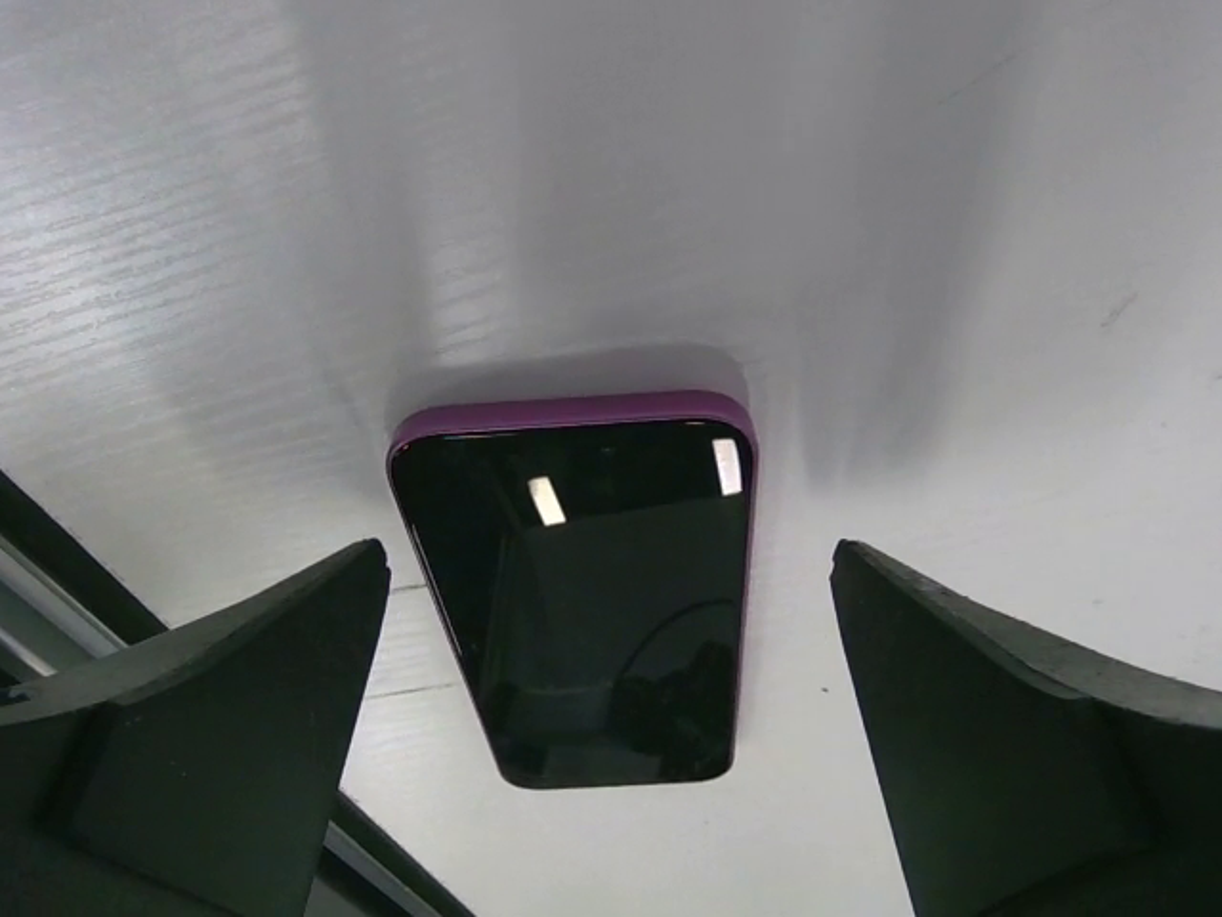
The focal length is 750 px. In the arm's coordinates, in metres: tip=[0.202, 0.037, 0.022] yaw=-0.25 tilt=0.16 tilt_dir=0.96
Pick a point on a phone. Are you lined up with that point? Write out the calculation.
Phone: at (579, 526)
Going straight down, the gripper lands at: (606, 536)
Offset right in the picture ~ -0.005 m
Offset up in the picture ~ 0.004 m
Picture right, in the arm's axes = (cos(yaw), sin(yaw)) = (cos(-0.25), sin(-0.25)) = (0.969, -0.247)
Picture up, in the arm's axes = (-sin(yaw), cos(yaw)) = (0.247, 0.969)
Move = offset right * picture right + offset up * picture up = -0.005 * (0.969, -0.247) + 0.004 * (0.247, 0.969) = (-0.004, 0.005) m
Target = tip + move = (0.202, 0.037) + (-0.004, 0.005) = (0.198, 0.042) m
Length of the move = sqrt((-0.004)**2 + 0.005**2) = 0.006 m
Lined up (within 0.02 m)? 0.006 < 0.02, so yes
